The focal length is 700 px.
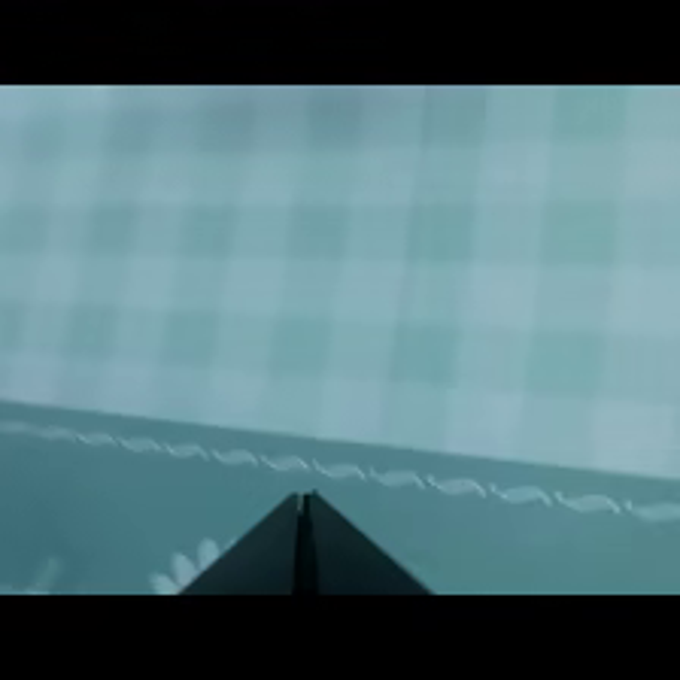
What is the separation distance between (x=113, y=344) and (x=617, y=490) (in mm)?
344

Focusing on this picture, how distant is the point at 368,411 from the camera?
43.6 cm

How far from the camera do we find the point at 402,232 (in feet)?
1.471

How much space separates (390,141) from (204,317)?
173 mm

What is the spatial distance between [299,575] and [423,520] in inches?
10.00

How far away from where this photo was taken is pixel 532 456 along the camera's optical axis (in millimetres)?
399

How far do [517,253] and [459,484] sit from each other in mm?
143

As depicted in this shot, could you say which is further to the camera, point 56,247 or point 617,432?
point 56,247

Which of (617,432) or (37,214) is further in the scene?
(37,214)

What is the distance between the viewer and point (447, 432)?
417mm

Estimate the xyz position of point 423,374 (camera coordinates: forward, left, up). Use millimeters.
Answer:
(427, -79, 2)

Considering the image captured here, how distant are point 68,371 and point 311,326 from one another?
19.1 cm

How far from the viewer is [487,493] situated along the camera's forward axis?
405mm

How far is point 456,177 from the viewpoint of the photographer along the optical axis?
1.451 ft

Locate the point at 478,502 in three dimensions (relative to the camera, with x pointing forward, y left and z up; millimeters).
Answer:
(406, -107, -73)

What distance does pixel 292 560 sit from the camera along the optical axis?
0.160 meters

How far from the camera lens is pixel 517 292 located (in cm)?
41.5

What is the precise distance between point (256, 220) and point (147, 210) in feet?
0.296

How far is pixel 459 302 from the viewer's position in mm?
427

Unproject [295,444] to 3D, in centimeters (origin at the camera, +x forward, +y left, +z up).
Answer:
(45.0, 0.0, -4.3)
